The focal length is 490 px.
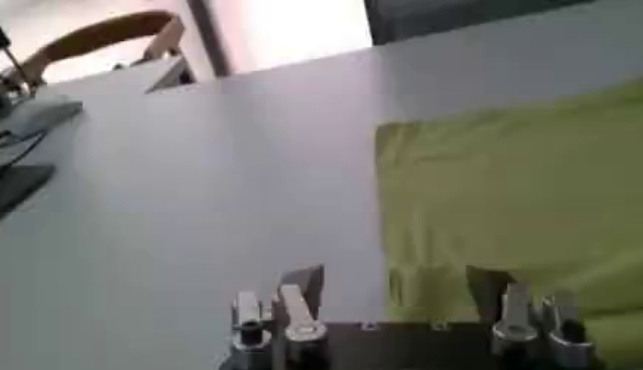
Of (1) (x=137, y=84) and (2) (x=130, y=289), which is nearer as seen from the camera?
(2) (x=130, y=289)

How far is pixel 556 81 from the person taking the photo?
47.7 centimetres

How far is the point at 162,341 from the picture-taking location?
0.330m

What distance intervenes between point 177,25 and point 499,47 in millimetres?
1335

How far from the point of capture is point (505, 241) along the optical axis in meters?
0.311

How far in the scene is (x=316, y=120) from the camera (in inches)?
21.90

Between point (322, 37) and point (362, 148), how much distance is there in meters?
1.449

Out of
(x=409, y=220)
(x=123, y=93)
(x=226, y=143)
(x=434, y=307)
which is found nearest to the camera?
(x=434, y=307)

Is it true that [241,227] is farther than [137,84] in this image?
No

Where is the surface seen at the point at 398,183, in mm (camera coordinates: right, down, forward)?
(65, -2, 399)

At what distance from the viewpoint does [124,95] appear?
0.842 metres

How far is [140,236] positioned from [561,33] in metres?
0.536

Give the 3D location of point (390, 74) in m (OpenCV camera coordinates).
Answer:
(0.088, -0.141, 0.609)

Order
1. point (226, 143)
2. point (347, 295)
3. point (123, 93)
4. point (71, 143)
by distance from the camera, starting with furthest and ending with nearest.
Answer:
1. point (123, 93)
2. point (71, 143)
3. point (226, 143)
4. point (347, 295)

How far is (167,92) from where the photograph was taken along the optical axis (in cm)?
78.8

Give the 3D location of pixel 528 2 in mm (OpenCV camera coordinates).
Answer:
(644, -568, 1428)

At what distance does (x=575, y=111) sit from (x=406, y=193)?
0.183m

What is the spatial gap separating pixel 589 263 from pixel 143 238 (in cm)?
35.3

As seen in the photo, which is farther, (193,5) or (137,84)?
(193,5)

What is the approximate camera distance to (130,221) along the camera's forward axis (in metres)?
0.471

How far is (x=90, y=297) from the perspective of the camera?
392 millimetres

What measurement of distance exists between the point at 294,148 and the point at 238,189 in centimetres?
7.7

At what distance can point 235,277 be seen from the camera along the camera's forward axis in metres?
0.363
